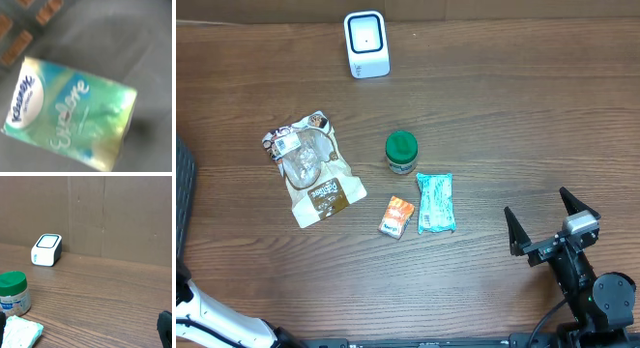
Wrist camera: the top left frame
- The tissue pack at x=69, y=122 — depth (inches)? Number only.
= 4.5
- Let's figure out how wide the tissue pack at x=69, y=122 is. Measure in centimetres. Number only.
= 5.1
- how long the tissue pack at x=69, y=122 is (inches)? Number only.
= 2.8
